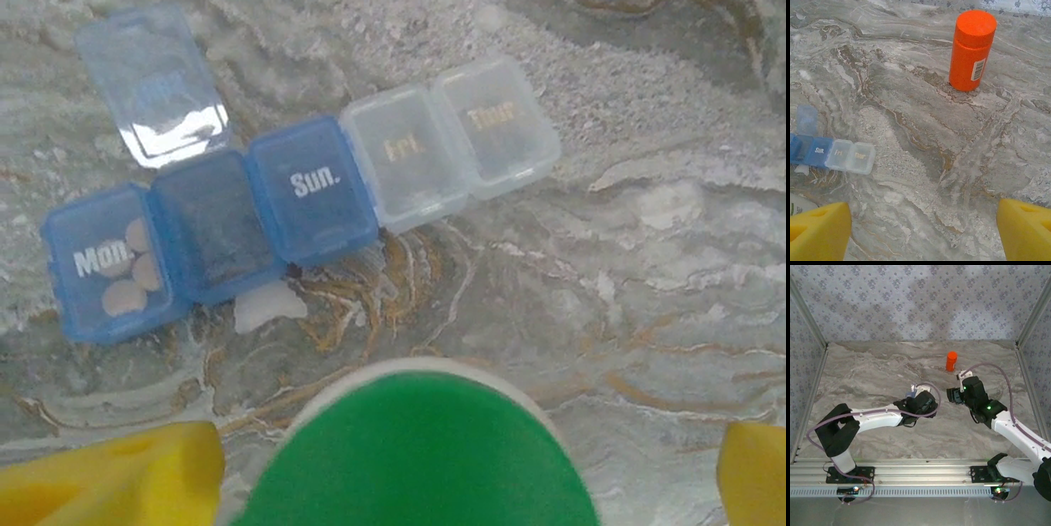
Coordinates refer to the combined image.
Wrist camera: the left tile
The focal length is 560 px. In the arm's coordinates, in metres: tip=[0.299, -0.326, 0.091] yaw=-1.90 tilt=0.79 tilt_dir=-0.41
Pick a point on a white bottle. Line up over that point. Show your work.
White bottle: pixel (412, 479)
Going straight down, the gripper lands at: (469, 454)
Offset right in the image ≈ -0.009 m
Offset up in the image ≈ -0.002 m
Image right, in the arm's axes = (cos(yaw), sin(yaw)) = (cos(-1.90), sin(-1.90)) = (-0.323, -0.946)
Image up, in the arm's axes = (-sin(yaw), cos(yaw)) = (0.946, -0.323)
Move = offset right · image right + offset up · image up = -0.009 · (-0.323, -0.946) + (-0.002) · (0.946, -0.323) = (0.001, 0.009) m
Target = tip + move = (0.299, -0.326) + (0.001, 0.009) = (0.300, -0.317) m
Distance to move = √(0.001² + 0.009²) = 0.009 m
Lined up before moving (within 0.02 m)? 0.009 < 0.02, so yes
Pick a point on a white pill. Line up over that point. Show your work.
White pill: pixel (270, 310)
Going straight down, the gripper lands at: (469, 454)
Offset right in the image ≈ -0.055 m
Offset up in the image ≈ 0.039 m
Image right, in the arm's axes = (cos(yaw), sin(yaw)) = (cos(-1.90), sin(-1.90)) = (-0.323, -0.946)
Image up, in the arm's axes = (-sin(yaw), cos(yaw)) = (0.946, -0.323)
Move = offset right · image right + offset up · image up = -0.055 · (-0.323, -0.946) + 0.039 · (0.946, -0.323) = (0.055, 0.039) m
Target = tip + move = (0.299, -0.326) + (0.055, 0.039) = (0.354, -0.287) m
Distance to move = √(0.055² + 0.039²) = 0.067 m
Lined up before moving (within 0.02 m)? 0.067 ≥ 0.02, so no
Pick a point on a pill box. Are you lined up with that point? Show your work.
Pill box: pixel (305, 194)
Going straight down, the gripper lands at: (469, 454)
Offset right in the image ≈ -0.042 m
Offset up in the image ≈ 0.067 m
Image right, in the arm's axes = (cos(yaw), sin(yaw)) = (cos(-1.90), sin(-1.90)) = (-0.323, -0.946)
Image up, in the arm's axes = (-sin(yaw), cos(yaw)) = (0.946, -0.323)
Move = offset right · image right + offset up · image up = -0.042 · (-0.323, -0.946) + 0.067 · (0.946, -0.323) = (0.077, 0.018) m
Target = tip + move = (0.299, -0.326) + (0.077, 0.018) = (0.376, -0.308) m
Distance to move = √(0.077² + 0.018²) = 0.079 m
Lined up (within 0.02 m)? 0.079 ≥ 0.02, so no
